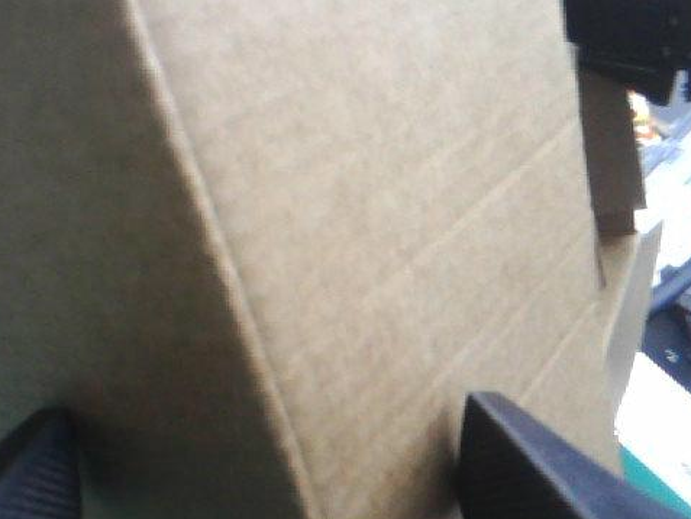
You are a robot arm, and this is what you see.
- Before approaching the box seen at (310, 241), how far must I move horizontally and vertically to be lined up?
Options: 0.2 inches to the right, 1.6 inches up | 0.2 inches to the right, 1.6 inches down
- 0.2 inches to the right, 1.6 inches up
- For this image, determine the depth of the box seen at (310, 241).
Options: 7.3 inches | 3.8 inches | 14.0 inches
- 3.8 inches
